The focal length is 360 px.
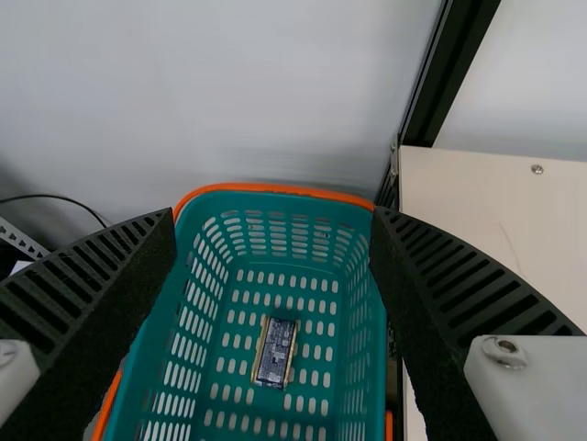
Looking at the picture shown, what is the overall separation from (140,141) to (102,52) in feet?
0.56

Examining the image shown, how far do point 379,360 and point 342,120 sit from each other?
0.33m

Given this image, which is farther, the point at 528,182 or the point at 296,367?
the point at 296,367

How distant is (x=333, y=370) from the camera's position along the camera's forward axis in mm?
544

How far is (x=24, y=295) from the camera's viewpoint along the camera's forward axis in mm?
84

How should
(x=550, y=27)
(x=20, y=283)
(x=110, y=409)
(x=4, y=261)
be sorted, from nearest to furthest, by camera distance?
(x=20, y=283) → (x=110, y=409) → (x=550, y=27) → (x=4, y=261)

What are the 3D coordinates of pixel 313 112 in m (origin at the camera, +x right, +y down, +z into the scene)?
(0.029, -0.150, 0.525)

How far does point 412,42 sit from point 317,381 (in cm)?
47.8

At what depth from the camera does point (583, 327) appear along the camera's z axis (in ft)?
1.19

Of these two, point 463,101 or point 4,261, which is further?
point 4,261

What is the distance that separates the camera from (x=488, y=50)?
1.360ft

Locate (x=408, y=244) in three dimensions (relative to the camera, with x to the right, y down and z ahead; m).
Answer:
(0.035, 0.009, 0.107)

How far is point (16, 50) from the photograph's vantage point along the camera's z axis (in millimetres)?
488

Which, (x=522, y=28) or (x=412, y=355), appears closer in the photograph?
(x=412, y=355)

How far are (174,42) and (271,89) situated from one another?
136 millimetres

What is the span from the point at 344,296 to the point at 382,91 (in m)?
0.32

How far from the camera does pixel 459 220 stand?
42.4 cm

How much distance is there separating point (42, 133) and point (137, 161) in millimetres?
163

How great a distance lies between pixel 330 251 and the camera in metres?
0.58

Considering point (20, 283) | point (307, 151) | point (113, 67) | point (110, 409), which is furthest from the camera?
point (307, 151)

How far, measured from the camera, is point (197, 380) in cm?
50.6

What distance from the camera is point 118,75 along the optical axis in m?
0.51

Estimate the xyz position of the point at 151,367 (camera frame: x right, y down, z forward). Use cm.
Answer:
(-15.7, 16.9, 39.4)
